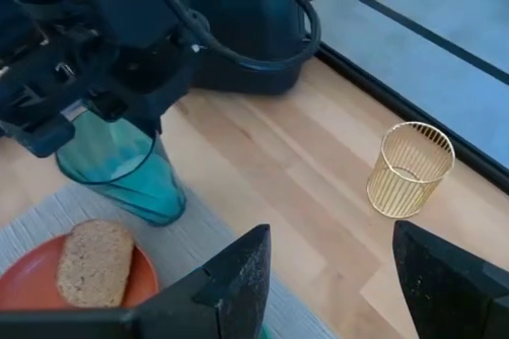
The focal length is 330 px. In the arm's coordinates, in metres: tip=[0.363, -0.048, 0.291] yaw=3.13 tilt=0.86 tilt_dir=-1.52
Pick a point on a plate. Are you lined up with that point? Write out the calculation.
Plate: at (23, 290)
Spot straight below the gripper: (331, 325)
Error right in the picture ≈ -0.353 m
Error up in the picture ≈ 0.034 m
Picture right, in the arm's axes = (cos(yaw), sin(yaw)) = (cos(3.13), sin(3.13)) = (-1.000, 0.012)
Picture up, in the arm's axes = (-sin(yaw), cos(yaw)) = (-0.012, -1.000)
Move = error right × picture right + error up × picture up = -0.353 × (-1.000, 0.012) + 0.034 × (-0.012, -1.000) = (0.353, -0.038) m
Target = tip + move = (0.363, -0.048) + (0.353, -0.038) = (0.716, -0.086) m
Length of the move = √(0.353² + (-0.038)²) = 0.355 m
Lined up (within 0.02 m)? 0.355 ≥ 0.02, so no
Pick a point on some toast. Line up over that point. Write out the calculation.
Toast: at (93, 270)
Spot straight below the gripper: (331, 325)
Error right in the picture ≈ -0.270 m
Error up in the picture ≈ 0.054 m
Picture right, in the arm's axes = (cos(yaw), sin(yaw)) = (cos(3.13), sin(3.13)) = (-1.000, 0.012)
Picture up, in the arm's axes = (-sin(yaw), cos(yaw)) = (-0.012, -1.000)
Move = error right × picture right + error up × picture up = -0.270 × (-1.000, 0.012) + 0.054 × (-0.012, -1.000) = (0.269, -0.057) m
Target = tip + move = (0.363, -0.048) + (0.269, -0.057) = (0.632, -0.105) m
Length of the move = √(0.269² + (-0.057)²) = 0.275 m
Lined up before moving (within 0.02 m)? 0.275 ≥ 0.02, so no
